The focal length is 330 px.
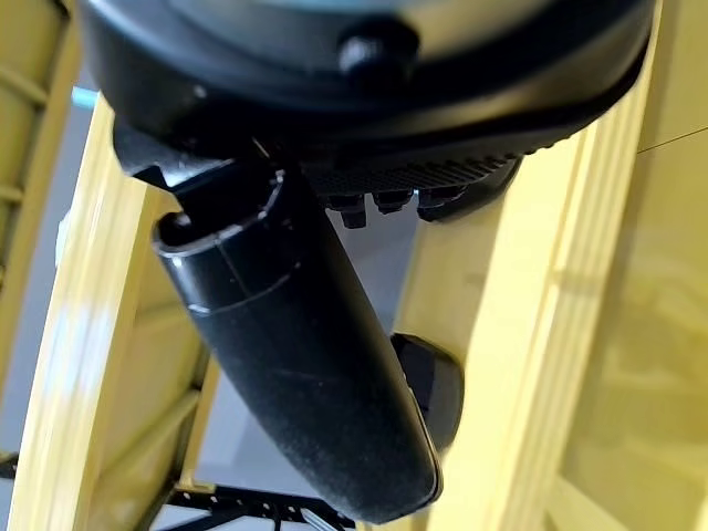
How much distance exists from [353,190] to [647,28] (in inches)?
2.36

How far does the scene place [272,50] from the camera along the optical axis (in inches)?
1.70

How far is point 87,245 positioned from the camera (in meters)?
0.263

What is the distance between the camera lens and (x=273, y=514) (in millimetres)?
729

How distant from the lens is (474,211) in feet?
1.530

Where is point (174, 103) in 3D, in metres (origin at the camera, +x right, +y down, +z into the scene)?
(-0.026, -0.025, 0.048)

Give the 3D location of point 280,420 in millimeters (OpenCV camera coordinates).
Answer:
(-14, 28, 64)

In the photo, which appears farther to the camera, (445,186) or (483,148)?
(445,186)

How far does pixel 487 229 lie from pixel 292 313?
412 mm

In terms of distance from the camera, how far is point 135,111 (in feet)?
0.167

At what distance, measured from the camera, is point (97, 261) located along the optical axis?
264 millimetres

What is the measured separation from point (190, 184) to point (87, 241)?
277 millimetres

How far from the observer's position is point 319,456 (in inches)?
2.63

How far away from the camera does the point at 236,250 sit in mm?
52

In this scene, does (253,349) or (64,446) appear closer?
(253,349)

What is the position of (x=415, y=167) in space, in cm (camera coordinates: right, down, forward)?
(1.3, -2.3, 7.0)

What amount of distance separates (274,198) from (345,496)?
2.49 inches

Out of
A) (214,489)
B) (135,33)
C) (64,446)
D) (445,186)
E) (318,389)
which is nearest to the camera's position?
(135,33)

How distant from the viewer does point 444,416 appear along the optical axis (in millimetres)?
396

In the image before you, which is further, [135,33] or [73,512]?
[73,512]

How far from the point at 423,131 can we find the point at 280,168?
2.4cm

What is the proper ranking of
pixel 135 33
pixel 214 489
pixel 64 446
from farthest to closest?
pixel 214 489, pixel 64 446, pixel 135 33
